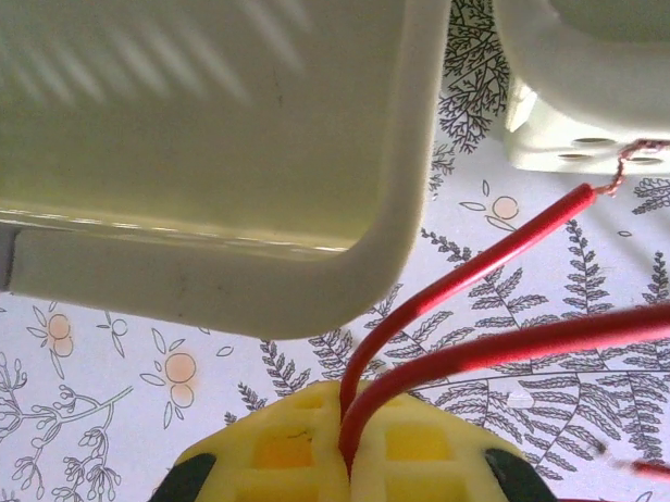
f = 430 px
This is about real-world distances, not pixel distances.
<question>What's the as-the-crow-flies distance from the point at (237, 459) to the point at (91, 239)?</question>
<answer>0.039 meters.</answer>
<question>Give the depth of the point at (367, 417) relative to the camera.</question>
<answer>0.066 meters.</answer>
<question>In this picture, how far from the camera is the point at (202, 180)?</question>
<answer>0.152 meters.</answer>
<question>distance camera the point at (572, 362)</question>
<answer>0.122 meters.</answer>
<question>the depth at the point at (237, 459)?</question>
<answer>0.063 meters.</answer>
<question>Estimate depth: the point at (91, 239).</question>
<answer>0.064 meters.</answer>
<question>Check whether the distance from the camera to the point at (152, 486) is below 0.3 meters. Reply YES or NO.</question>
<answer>YES.</answer>
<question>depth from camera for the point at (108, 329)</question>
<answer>0.165 meters.</answer>
